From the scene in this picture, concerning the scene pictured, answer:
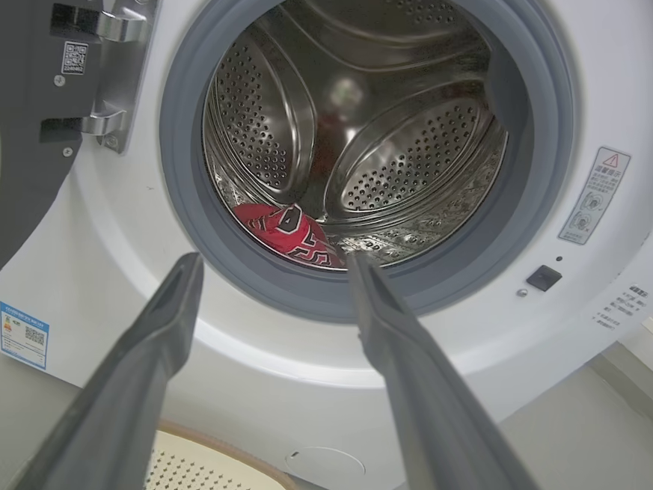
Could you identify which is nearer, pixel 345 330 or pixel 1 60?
pixel 1 60

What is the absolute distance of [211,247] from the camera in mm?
371

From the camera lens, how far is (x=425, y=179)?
74.2 centimetres

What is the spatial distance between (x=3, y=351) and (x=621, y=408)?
1.717m

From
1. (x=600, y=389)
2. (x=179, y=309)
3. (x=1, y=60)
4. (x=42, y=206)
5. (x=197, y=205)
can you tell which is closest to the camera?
(x=179, y=309)

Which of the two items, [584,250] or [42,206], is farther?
[584,250]

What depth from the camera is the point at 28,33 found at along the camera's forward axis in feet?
0.621

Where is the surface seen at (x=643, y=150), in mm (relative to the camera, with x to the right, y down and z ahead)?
(240, -72, 300)

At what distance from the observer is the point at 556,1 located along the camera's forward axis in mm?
253

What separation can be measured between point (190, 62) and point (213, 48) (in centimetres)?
2.2

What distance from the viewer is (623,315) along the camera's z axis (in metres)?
0.361

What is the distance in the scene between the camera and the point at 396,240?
0.711m

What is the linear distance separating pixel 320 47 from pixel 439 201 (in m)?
0.351

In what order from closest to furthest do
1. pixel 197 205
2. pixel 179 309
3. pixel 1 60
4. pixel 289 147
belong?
1. pixel 179 309
2. pixel 1 60
3. pixel 197 205
4. pixel 289 147

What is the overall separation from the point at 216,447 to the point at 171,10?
447mm

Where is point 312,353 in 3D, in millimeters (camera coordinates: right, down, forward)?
(-18, 129, 441)

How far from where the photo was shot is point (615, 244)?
33.7 centimetres

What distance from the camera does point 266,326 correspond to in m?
0.426

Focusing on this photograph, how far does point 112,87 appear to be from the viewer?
286 mm

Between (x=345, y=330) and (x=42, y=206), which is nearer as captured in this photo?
(x=42, y=206)

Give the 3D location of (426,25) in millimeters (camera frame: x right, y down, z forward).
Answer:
(157, -347, 597)

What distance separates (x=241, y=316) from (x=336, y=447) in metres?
0.241

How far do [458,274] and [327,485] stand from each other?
1.365ft
